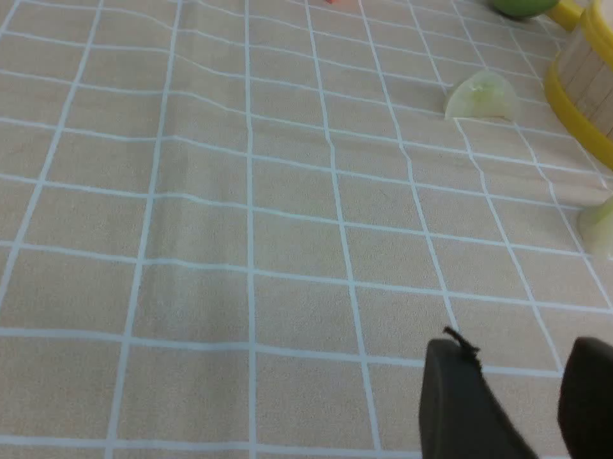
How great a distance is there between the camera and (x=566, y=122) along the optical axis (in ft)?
1.391

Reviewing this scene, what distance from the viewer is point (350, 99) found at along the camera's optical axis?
37.7cm

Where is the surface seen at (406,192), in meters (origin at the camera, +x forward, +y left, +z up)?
(0.326, -0.056, 0.021)

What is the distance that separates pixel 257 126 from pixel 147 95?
6.4 cm

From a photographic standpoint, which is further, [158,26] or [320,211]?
[158,26]

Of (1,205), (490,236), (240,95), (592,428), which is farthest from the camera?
(240,95)

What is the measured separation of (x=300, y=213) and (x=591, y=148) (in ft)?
0.778

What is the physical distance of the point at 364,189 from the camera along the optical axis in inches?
12.50

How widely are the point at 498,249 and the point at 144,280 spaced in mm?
186

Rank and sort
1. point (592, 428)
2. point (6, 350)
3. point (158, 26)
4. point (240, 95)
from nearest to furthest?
point (592, 428), point (6, 350), point (240, 95), point (158, 26)

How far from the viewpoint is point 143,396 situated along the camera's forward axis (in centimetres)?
20.5

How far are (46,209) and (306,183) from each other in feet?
0.419

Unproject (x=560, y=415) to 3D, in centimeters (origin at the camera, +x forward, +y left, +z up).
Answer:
(11.4, -5.0, -3.6)

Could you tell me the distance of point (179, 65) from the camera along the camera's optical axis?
351 mm

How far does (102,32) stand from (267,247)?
0.188 m

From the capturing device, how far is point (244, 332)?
0.769ft

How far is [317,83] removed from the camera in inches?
14.91

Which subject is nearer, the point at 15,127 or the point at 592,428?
the point at 592,428

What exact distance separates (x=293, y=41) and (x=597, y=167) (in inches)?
8.92

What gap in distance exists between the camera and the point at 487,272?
0.976 ft

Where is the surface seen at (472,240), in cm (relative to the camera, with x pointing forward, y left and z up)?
(31.2, -8.9, -0.6)

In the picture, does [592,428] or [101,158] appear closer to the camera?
[592,428]

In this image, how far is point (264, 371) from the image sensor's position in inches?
8.83
